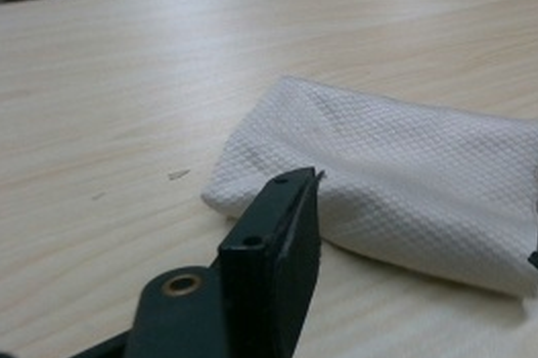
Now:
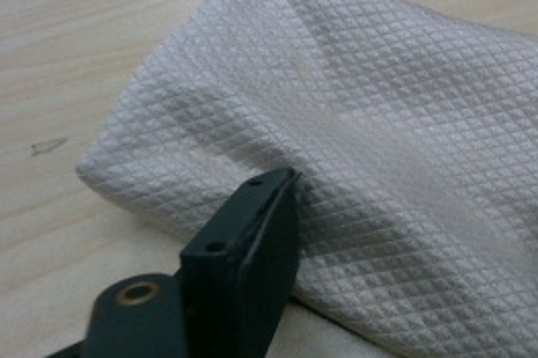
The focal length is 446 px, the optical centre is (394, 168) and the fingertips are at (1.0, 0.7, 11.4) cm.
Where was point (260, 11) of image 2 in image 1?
[293, 103]
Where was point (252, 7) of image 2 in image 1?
[289, 101]
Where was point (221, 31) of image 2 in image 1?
[272, 115]
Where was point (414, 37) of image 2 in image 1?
[384, 113]
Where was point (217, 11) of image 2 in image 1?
[269, 105]
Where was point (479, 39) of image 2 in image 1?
[421, 112]
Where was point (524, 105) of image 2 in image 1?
[451, 143]
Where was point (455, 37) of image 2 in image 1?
[407, 111]
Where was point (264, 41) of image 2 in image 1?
[297, 119]
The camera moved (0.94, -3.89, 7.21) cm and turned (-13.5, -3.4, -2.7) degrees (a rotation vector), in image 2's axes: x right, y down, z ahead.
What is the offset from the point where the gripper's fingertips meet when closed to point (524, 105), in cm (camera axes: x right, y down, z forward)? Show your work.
Match in image 1: (451, 143)
Lens distortion: small
With the camera's turn undone = (451, 143) rotated by (13.5, 3.4, 2.7) degrees = (485, 37)
Shift in y = 37 - 105 = -68 px
Pixels from centre = 37 - 168 = -131 px
Depth = (focal length · move down - pixels from centre · move ahead) / shift = (446 · (-3.89) - (-131) · 7.21) / (-68) = (-1734.94 - (-944.51)) / (-68) = -790.43 / (-68) = 11.6 cm
Right of the camera = (x - centre x) · depth / focal length = (524 - 394) · 11.6 / 446 = 3.4 cm
Down from the camera = (y - centre y) · depth / focal length = (105 - 168) · 11.6 / 446 = -1.6 cm
Offset = (right, down, depth) - fingertips = (3.4, -1.6, 11.6) - (1.0, 0.7, 11.4) = (2.4, -2.3, 0.2) cm
Would closing now pinch that exact spot? no
